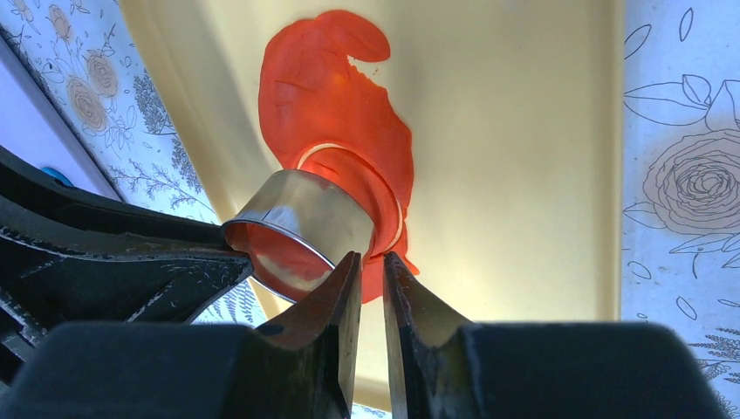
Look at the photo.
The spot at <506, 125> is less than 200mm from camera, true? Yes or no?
yes
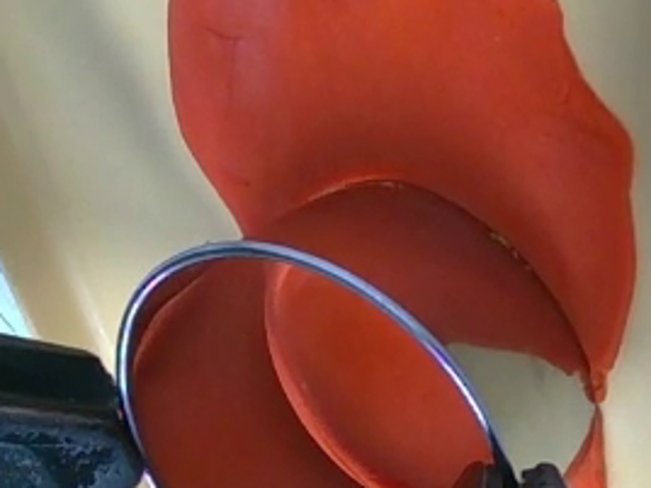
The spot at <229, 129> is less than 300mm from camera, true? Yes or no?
yes
